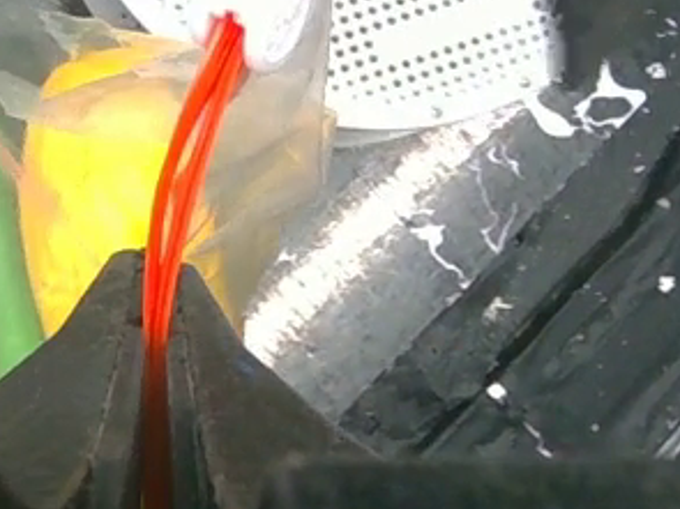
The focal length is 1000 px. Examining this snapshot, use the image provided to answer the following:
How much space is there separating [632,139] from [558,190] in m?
0.036

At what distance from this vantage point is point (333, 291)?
366 millimetres

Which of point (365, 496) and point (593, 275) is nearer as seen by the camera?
point (365, 496)

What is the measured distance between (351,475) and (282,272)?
32.6 cm

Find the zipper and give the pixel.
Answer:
[224, 47]

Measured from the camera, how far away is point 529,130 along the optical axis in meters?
0.384

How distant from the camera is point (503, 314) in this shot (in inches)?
15.21

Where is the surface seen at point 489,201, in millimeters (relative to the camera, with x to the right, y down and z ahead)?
(53, -20, 381)

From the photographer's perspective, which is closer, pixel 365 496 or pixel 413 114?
pixel 365 496

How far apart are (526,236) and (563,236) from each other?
0.049 ft

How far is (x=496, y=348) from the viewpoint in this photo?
0.386 m

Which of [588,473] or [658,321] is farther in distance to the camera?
[658,321]

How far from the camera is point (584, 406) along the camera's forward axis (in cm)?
39.4

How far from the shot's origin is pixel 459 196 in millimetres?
378

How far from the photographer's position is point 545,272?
39.1 cm

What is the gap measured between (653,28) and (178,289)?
32.2 centimetres

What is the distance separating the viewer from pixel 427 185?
0.374 metres

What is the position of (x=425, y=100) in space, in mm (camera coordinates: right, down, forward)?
(24, -46, 302)
